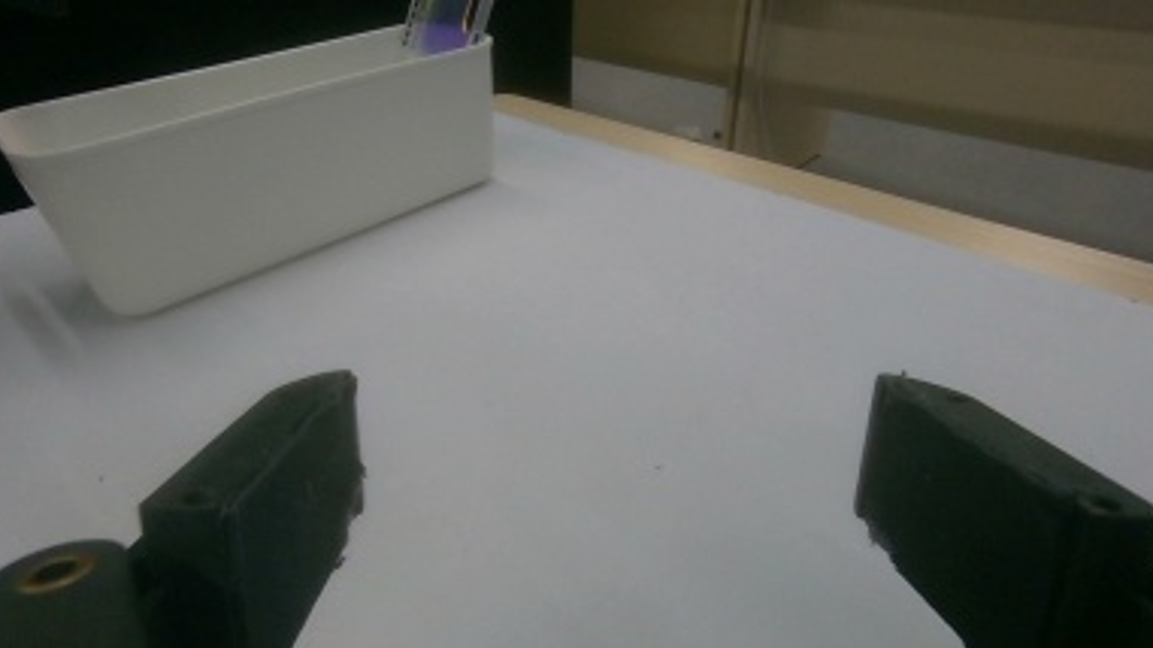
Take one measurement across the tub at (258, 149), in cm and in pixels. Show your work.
Real span ≈ 25.2 cm
Opposite edges: (46, 220), (490, 101)
Apparent span = √((490 - 46)² + (220 - 101)²) = 460 px
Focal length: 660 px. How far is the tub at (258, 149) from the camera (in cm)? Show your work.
Distance = focal length × real span / apparent span = 660 × 25.2 / 460 = 36.2 cm
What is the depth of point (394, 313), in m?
0.340
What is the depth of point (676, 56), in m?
1.651
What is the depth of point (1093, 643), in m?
0.067
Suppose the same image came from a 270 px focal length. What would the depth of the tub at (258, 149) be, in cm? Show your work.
Distance = focal length × real span / apparent span = 270 × 25.2 / 460 = 14.8 cm
